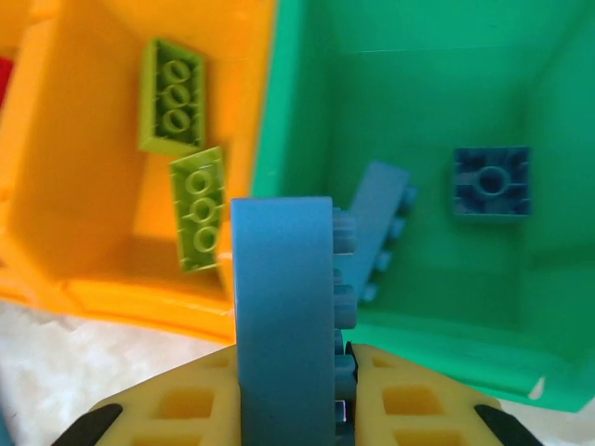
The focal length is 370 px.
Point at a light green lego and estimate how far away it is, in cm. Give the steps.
Location: (172, 76)
Edges: (171, 154), (174, 44)
Size in pixels = sqrt((174 - 171)**2 + (154 - 44)**2) = 110 px
Physical size ~ 6.6 cm
Distance from the camera = focal length * physical size / size in pixels = 370 * 6.6 / 110 = 22.2 cm
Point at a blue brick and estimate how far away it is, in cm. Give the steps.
Location: (490, 190)
Edges: (491, 148), (491, 221)
Size in pixels = 221 - 148 = 73 px
Physical size ~ 3.2 cm
Distance from the camera = focal length * physical size / size in pixels = 370 * 3.2 / 73 = 16.2 cm
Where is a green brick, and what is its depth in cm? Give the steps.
Location: (197, 174)
Edges: (195, 154), (206, 268)
Size in pixels = sqrt((206 - 195)**2 + (268 - 154)**2) = 115 px
Physical size ~ 6.3 cm
Distance from the camera = focal length * physical size / size in pixels = 370 * 6.3 / 115 = 20.3 cm
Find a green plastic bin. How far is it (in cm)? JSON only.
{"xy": [402, 83], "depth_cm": 19.9}
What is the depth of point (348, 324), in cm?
8.1
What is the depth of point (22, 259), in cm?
16.6
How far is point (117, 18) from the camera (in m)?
0.20
